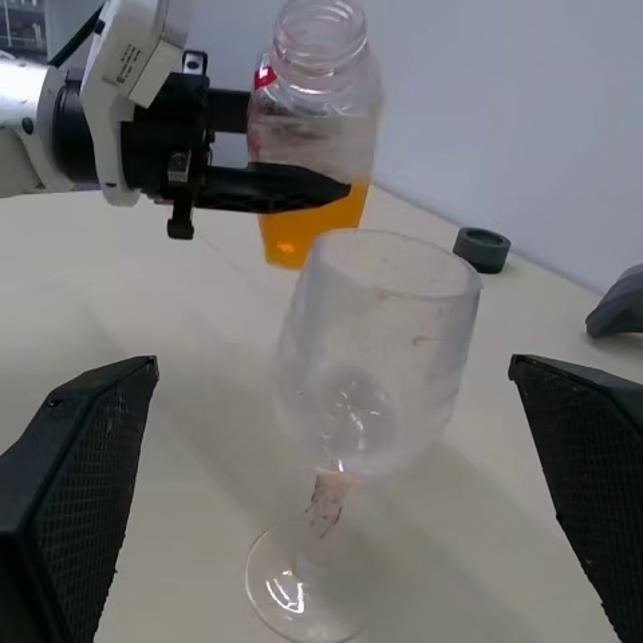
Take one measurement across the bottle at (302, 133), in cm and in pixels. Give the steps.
Actual size: about 6.1 cm
Endpoints: (248, 133), (375, 133)
Apparent size = 375 - 248 = 127 px
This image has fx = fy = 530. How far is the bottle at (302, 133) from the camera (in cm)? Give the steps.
Distance = focal length * actual size / apparent size = 530 * 6.1 / 127 = 25.5 cm
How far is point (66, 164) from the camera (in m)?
0.264
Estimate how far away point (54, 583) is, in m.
0.061
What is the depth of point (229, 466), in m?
0.319
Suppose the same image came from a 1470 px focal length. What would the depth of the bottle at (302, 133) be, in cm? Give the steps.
Distance = focal length * actual size / apparent size = 1470 * 6.1 / 127 = 70.6 cm
